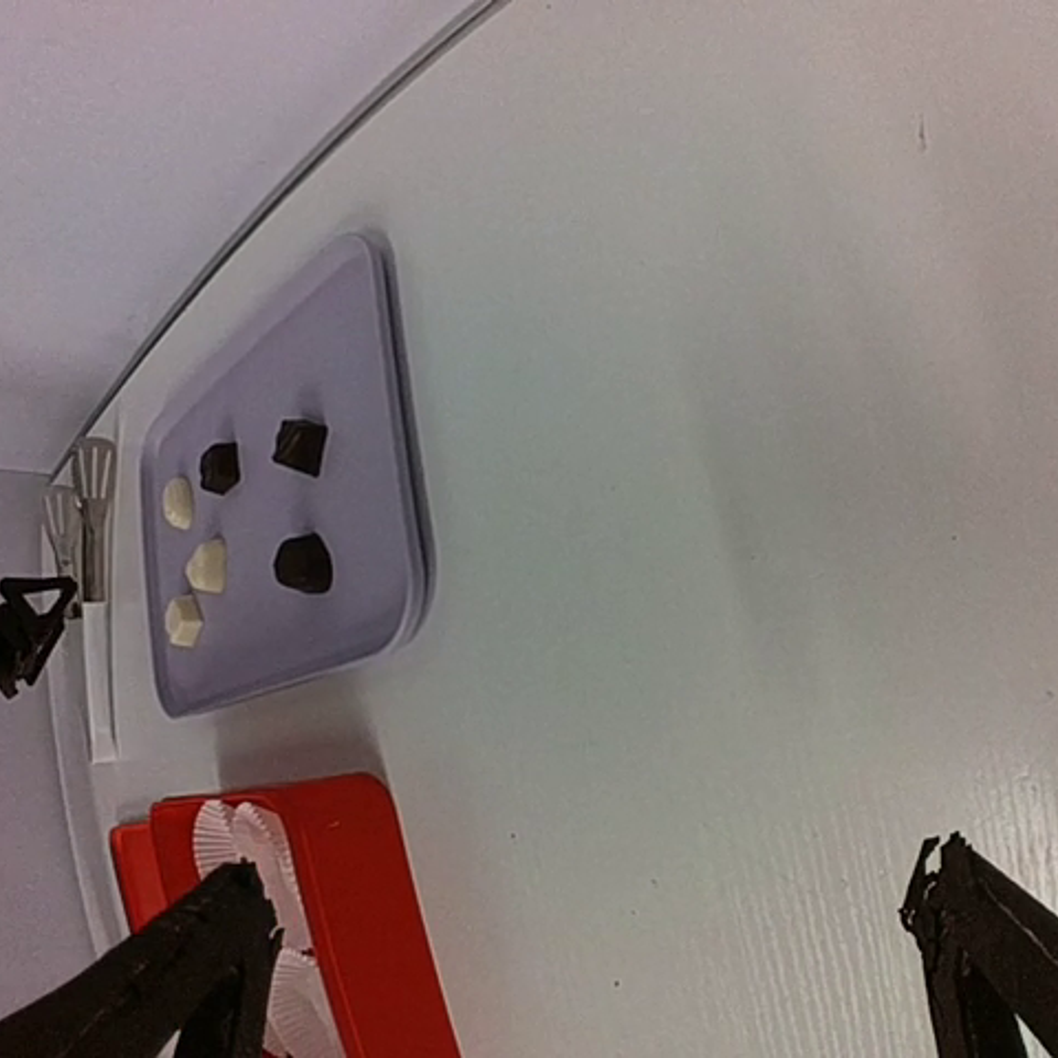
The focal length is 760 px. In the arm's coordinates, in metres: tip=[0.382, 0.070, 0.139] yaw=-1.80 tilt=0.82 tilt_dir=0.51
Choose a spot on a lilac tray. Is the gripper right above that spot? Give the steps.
Lilac tray: pixel (314, 358)
Where the gripper would land: (877, 742)
Gap right in the image: about -0.283 m
Gap up in the image: about 0.178 m
Image right, in the arm's axes = (cos(yaw), sin(yaw)) = (cos(-1.80), sin(-1.80)) = (-0.227, -0.974)
Image up, in the arm's axes = (-sin(yaw), cos(yaw)) = (0.974, -0.227)
Move = gap right * image right + gap up * image up = -0.283 * (-0.227, -0.974) + 0.178 * (0.974, -0.227) = (0.238, 0.235) m
Target = tip + move = (0.382, 0.070) + (0.238, 0.235) = (0.620, 0.305) m
Distance to move = sqrt(0.238^2 + 0.235^2) = 0.334 m
Lined up (within 0.02 m)? 0.334 >= 0.02, so no
